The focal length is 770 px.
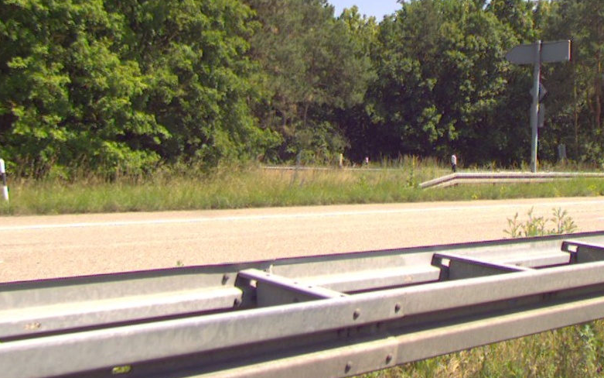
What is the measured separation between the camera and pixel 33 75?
18337 mm

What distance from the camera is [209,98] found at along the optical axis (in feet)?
71.8

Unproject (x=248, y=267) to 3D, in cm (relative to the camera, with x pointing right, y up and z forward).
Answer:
(-52, -73, 750)

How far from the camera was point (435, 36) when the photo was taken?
5698cm

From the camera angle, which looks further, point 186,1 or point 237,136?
point 237,136

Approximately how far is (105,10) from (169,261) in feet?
50.2

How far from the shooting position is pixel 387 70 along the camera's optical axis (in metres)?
57.2

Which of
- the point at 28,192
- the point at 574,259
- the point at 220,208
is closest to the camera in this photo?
the point at 574,259

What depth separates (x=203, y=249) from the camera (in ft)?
30.1

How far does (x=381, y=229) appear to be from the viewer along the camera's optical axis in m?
11.9

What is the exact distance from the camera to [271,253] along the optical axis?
8.69 meters

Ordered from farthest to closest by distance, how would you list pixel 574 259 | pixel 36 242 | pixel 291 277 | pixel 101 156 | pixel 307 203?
pixel 101 156 → pixel 307 203 → pixel 36 242 → pixel 291 277 → pixel 574 259

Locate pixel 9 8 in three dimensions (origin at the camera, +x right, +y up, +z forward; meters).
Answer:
(-8.44, 5.00, 22.05)

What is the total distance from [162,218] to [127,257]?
558cm

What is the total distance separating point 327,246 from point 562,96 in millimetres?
59473

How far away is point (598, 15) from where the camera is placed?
54.2m

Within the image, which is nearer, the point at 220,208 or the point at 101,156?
the point at 220,208

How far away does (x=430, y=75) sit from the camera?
58999mm

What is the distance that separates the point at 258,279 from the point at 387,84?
173ft

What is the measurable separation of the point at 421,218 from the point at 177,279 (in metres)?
8.43

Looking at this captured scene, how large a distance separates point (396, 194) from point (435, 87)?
38559 millimetres

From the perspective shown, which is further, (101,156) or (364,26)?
(364,26)

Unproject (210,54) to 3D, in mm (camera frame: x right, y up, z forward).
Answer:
(-2585, 3666, 21733)
